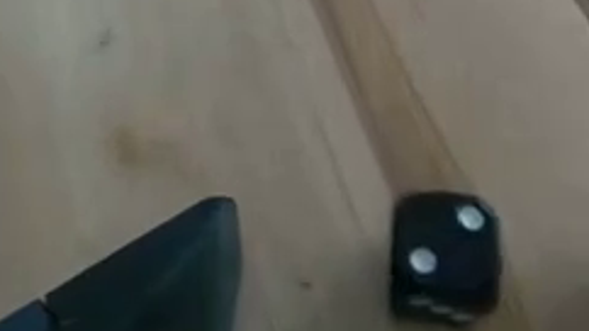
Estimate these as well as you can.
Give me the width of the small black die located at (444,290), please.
0.6 in
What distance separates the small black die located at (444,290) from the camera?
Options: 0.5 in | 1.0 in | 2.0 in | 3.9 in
3.9 in
